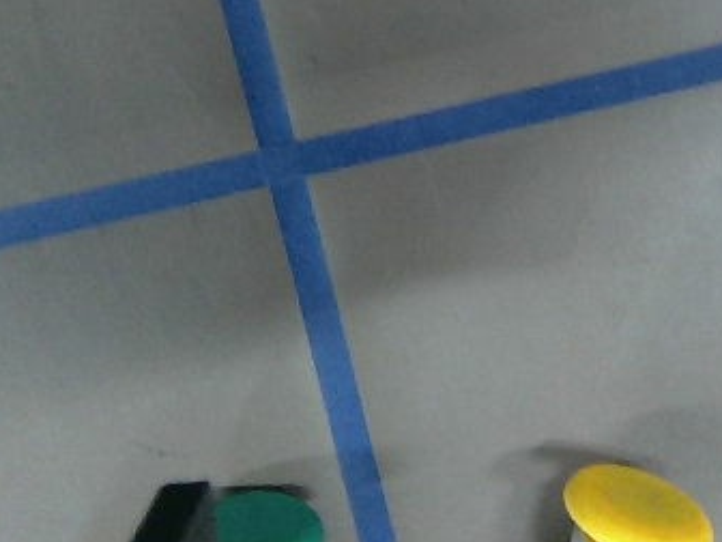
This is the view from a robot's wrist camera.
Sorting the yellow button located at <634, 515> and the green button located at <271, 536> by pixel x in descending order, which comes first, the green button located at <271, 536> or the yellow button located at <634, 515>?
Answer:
the yellow button
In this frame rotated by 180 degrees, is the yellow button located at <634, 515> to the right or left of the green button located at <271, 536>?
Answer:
left
